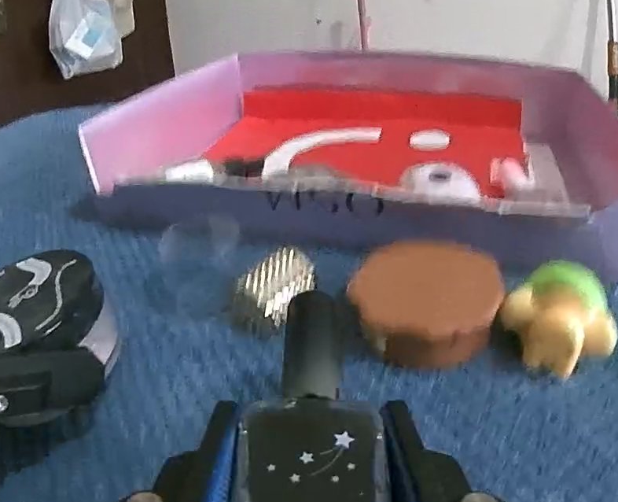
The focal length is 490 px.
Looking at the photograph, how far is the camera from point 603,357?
168 mm

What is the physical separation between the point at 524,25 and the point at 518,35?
37 mm

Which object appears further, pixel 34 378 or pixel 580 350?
pixel 580 350

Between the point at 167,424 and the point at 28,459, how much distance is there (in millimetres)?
58

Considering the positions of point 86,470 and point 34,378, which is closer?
point 34,378

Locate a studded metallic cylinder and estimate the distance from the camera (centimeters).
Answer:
(273,289), 19.2 centimeters

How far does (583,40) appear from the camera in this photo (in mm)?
1120

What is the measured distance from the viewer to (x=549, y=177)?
1.038 ft

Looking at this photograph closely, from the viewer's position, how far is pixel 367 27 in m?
1.321

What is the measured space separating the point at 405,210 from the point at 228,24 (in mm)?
1454

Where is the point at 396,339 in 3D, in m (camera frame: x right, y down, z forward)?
(0.031, 0.031, 0.169)

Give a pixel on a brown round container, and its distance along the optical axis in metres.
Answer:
[426,309], 0.170 metres

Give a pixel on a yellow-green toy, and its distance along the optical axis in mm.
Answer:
[564, 317], 154 mm

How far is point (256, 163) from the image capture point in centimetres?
32.4

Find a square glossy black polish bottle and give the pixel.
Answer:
(312,474)

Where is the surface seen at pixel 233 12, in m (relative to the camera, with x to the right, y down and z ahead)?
(-0.240, -0.773, 1.415)

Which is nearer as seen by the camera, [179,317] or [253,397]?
[253,397]

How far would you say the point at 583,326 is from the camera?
0.153 meters

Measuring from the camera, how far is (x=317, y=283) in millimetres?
226

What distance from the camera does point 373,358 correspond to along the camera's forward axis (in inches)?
7.16

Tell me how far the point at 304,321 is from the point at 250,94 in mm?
360

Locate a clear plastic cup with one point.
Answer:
(198, 258)
